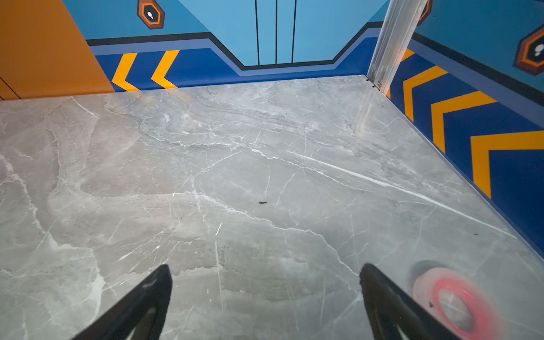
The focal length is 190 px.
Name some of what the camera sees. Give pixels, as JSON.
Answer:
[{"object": "blurred pink ring", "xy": [439, 285]}]

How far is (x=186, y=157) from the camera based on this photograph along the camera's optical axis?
0.258 meters

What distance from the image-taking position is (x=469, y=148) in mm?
272

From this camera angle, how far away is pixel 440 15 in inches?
11.78

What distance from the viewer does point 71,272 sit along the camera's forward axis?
0.549 feet

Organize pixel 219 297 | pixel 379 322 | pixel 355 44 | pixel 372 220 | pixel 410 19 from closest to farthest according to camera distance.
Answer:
1. pixel 379 322
2. pixel 219 297
3. pixel 372 220
4. pixel 410 19
5. pixel 355 44

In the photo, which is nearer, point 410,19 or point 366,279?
point 366,279

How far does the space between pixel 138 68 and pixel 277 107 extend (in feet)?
1.023

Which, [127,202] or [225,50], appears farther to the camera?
[225,50]

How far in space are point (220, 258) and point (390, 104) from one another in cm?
34.4

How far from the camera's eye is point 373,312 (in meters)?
0.087

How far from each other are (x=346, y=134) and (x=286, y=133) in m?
0.088

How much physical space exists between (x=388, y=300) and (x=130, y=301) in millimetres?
98

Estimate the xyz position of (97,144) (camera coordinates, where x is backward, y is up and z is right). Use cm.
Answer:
(-28.1, 3.1, -25.1)

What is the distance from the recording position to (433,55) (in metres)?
0.313

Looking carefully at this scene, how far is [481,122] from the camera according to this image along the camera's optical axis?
10.05 inches

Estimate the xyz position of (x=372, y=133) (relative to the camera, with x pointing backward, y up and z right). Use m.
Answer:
(-0.278, 0.046, 0.153)

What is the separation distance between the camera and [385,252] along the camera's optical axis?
0.169 m
